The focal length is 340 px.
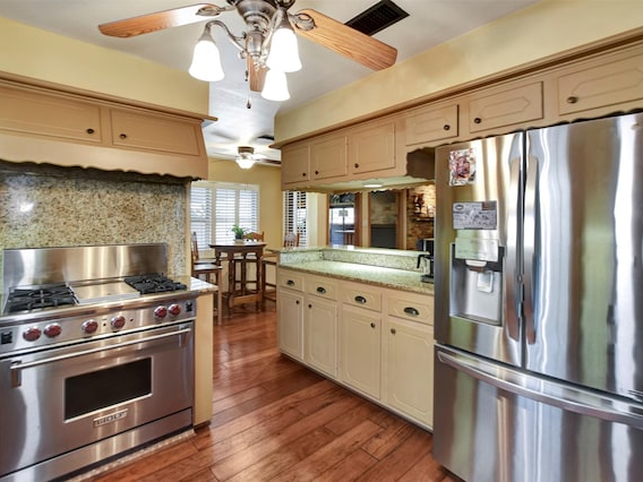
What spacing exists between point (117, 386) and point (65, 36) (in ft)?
6.87

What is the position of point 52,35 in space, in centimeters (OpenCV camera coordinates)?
(-159, -122, 205)

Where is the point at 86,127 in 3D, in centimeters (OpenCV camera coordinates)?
(-141, -69, 209)

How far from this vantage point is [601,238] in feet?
4.18

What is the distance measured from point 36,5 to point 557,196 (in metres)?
2.72

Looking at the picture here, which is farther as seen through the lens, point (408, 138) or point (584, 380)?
point (408, 138)

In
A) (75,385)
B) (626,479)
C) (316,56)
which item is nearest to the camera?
(626,479)

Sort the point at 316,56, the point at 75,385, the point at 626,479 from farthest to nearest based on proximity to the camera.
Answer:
the point at 316,56, the point at 75,385, the point at 626,479

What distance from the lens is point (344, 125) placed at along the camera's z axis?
9.06 ft

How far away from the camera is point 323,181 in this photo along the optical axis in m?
3.01

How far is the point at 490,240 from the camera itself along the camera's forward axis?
62.0 inches

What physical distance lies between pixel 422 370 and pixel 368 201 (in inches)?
105

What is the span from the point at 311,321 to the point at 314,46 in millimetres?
2126

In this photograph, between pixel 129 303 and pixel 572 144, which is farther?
pixel 129 303

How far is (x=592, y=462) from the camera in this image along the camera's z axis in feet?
4.24

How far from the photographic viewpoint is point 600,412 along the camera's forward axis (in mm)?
1263

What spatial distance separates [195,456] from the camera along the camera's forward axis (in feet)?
6.51

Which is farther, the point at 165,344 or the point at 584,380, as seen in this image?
the point at 165,344

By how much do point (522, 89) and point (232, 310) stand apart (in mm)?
4595

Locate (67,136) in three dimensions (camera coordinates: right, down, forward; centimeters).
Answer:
(-147, -61, 201)

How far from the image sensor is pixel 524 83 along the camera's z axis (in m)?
1.70

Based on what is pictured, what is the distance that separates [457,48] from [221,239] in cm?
506

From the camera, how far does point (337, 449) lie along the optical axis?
2021mm
